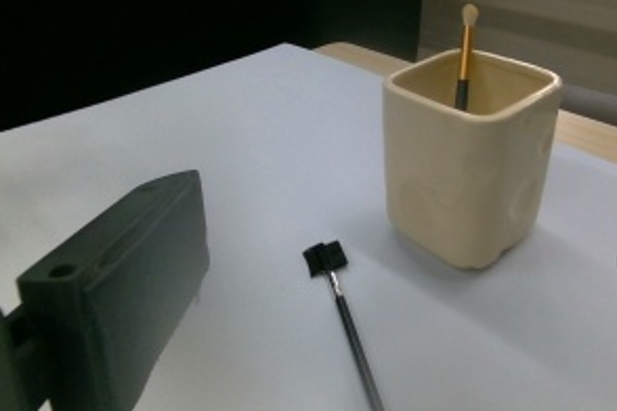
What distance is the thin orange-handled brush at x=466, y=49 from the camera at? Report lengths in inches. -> About 11.6 inches
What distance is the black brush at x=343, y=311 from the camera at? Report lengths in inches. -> About 10.1 inches
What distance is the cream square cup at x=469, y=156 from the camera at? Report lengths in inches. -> About 9.1 inches
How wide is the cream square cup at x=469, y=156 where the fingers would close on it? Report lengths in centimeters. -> About 9.8 centimeters
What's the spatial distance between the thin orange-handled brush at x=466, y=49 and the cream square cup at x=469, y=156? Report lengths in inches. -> About 3.7 inches
